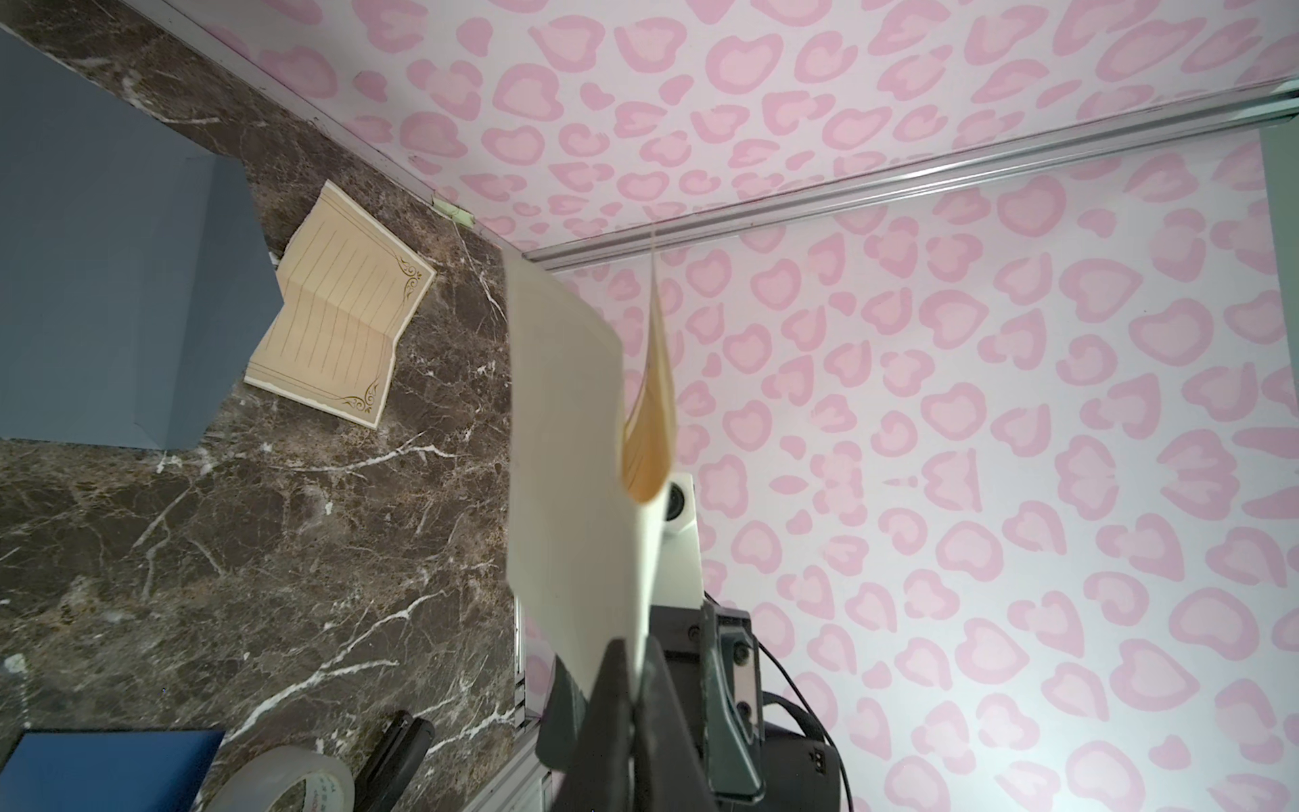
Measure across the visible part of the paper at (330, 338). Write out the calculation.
Physical size ≈ 18.1 cm
Edges: (306, 403), (375, 220)
Size in the image = √((375 - 306)² + (403 - 220)²) = 196 px
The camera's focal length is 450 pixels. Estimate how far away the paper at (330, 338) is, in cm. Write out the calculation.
Distance = focal length · physical size / size in the image = 450 · 18.1 / 196 = 41.6 cm
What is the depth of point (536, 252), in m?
0.779
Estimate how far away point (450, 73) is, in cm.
42.8
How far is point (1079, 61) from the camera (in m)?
0.445
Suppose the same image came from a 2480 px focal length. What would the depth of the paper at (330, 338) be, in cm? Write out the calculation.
Distance = focal length · physical size / size in the image = 2480 · 18.1 / 196 = 229.0 cm
